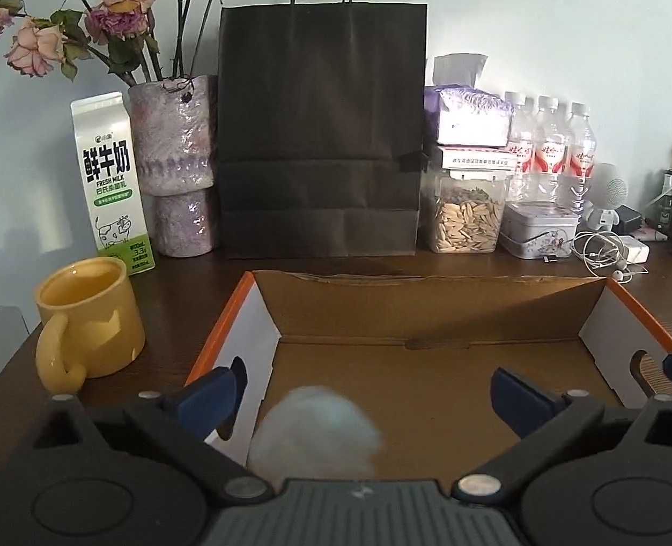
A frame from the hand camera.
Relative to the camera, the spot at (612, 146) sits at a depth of twenty-three inches.
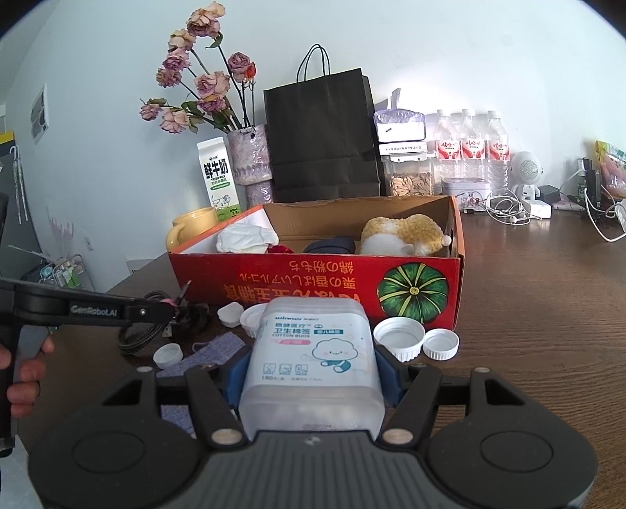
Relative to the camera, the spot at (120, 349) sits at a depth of eleven inches.
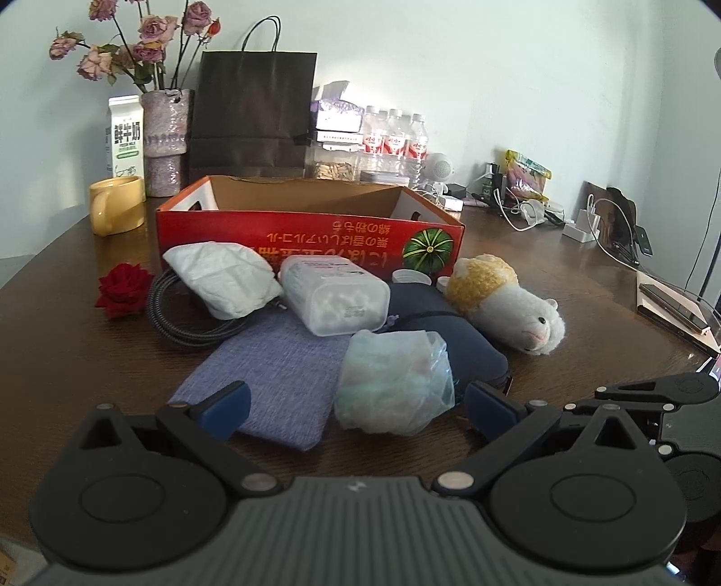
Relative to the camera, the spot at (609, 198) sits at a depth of forty-two inches.
